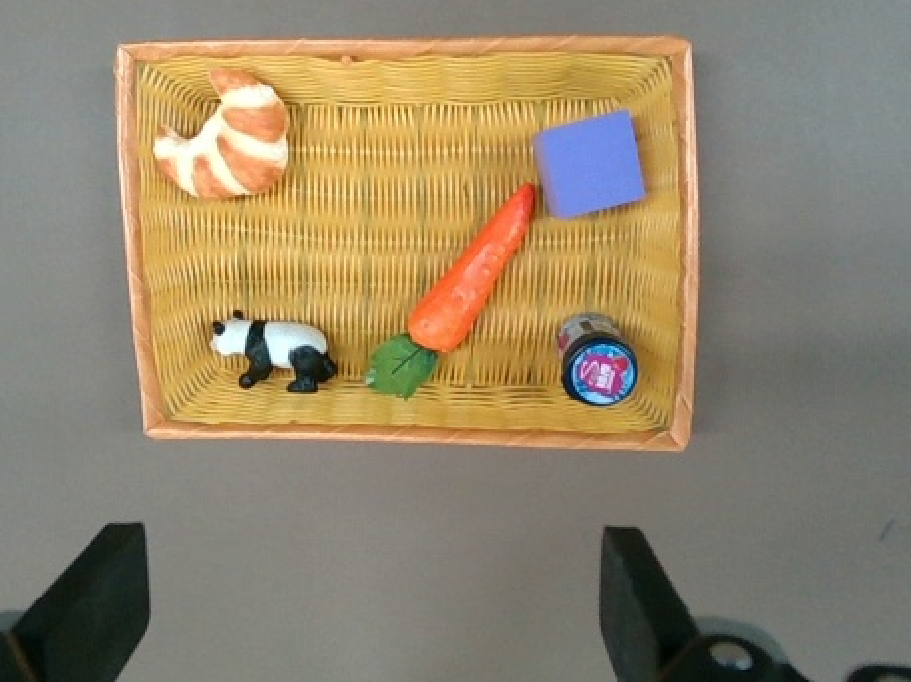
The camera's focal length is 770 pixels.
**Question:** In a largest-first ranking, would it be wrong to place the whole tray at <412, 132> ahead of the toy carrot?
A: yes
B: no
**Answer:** B

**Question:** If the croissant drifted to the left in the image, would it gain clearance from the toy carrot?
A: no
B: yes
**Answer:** B

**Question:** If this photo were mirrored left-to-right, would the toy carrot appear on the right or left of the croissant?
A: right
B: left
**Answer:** B

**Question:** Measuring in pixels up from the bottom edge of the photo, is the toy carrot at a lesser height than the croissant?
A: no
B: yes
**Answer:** B

